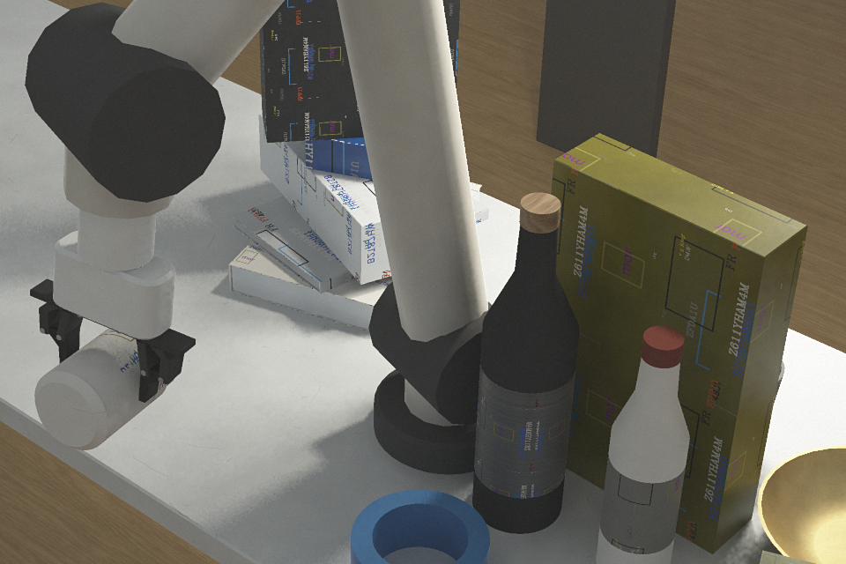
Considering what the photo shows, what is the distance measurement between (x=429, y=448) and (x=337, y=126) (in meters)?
0.352

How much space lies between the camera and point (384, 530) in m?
1.329

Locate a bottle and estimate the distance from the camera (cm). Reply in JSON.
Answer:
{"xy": [646, 460], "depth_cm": 124.4}

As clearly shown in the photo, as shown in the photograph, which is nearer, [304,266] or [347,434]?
[347,434]

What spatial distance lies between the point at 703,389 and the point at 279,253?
507 millimetres

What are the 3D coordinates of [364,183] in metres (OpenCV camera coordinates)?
(-0.057, -0.095, 1.600)

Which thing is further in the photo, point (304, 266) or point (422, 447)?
point (304, 266)

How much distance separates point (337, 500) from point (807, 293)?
71.63 inches

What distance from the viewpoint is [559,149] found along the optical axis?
3.425 metres

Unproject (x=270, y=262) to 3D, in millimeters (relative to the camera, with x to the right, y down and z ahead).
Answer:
(-150, -20, 1628)

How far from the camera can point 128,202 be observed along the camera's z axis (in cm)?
111.8

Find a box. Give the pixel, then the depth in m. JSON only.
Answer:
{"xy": [690, 283], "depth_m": 1.247}

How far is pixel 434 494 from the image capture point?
133.8 cm

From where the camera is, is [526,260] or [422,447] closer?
[526,260]

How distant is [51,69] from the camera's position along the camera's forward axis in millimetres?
1099

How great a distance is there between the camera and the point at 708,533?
1350 mm

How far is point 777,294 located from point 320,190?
532 millimetres

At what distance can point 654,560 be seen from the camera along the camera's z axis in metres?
1.306

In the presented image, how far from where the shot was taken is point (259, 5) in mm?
1095
